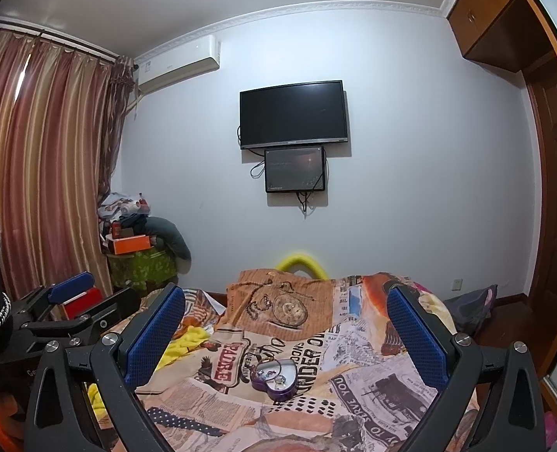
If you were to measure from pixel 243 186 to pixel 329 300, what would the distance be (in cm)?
108.0

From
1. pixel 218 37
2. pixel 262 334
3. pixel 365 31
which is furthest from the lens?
pixel 218 37

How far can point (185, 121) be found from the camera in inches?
68.67

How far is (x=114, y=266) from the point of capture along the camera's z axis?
1545 mm

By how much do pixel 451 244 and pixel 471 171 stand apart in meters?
0.556

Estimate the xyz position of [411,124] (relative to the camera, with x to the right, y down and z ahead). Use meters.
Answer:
(0.897, -0.684, 1.336)

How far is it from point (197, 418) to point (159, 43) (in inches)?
105.61

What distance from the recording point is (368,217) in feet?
4.949

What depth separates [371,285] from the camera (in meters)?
0.897

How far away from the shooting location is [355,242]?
1555 millimetres

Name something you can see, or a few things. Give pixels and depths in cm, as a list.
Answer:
- heart box [274, 378]: 41.6 cm
- air conditioner [179, 63]: 152.9 cm

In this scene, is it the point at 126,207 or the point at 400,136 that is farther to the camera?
the point at 126,207

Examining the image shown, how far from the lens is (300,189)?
1525 millimetres

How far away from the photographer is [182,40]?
161.0cm

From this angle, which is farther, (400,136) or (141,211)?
(141,211)

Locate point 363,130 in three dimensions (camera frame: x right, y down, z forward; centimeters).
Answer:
(55.8, -63.3, 143.0)

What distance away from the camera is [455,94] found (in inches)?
47.08

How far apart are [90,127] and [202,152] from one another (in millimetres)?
1102
